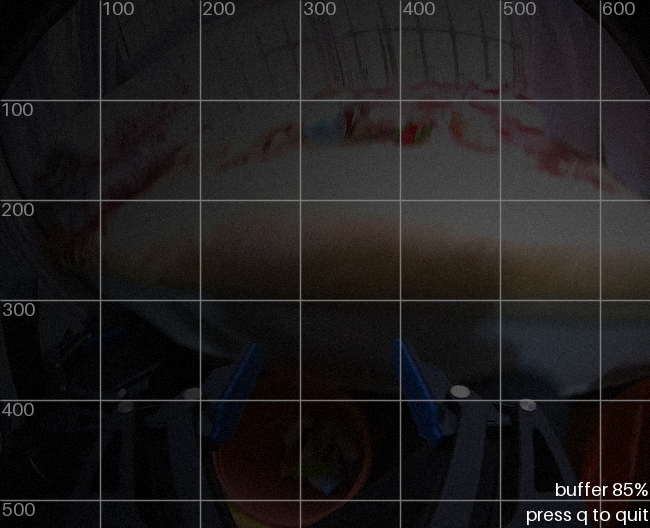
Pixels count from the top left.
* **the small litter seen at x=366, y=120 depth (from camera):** 0.310 metres
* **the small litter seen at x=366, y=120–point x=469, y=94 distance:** 0.397 metres
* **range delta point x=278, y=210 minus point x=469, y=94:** -0.230 metres
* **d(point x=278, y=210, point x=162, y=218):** 0.183 metres
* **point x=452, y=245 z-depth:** 0.138 metres
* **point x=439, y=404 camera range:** 0.069 metres
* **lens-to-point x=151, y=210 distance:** 0.287 metres
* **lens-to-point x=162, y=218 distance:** 0.258 metres
